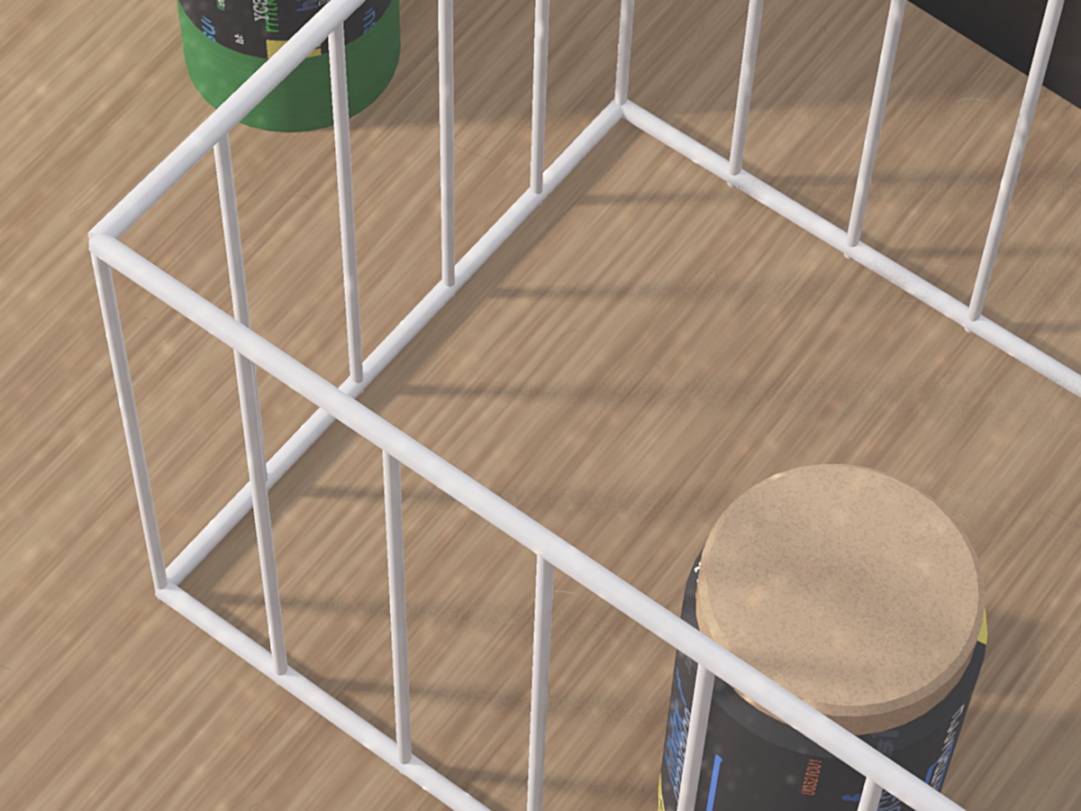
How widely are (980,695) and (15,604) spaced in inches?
11.79

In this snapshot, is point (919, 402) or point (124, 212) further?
point (919, 402)

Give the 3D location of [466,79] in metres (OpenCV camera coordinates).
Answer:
(-0.026, -0.114, 1.023)

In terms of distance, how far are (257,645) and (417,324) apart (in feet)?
0.418

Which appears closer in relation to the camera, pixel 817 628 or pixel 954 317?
pixel 817 628

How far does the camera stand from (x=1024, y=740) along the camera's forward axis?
892 millimetres

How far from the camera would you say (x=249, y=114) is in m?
1.004

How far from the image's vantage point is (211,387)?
95.4 centimetres

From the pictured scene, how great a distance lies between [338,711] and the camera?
0.885 meters

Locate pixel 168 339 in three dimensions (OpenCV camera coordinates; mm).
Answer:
(-122, -22, 963)

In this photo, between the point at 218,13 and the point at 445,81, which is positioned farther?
the point at 218,13

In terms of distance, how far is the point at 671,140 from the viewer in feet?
3.290

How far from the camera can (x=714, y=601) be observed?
2.474 ft

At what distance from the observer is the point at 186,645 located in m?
0.904

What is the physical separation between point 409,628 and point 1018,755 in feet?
0.624

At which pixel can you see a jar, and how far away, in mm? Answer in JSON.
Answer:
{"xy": [831, 633], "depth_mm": 750}

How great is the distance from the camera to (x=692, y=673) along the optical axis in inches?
30.33

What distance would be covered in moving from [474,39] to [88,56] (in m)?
0.135
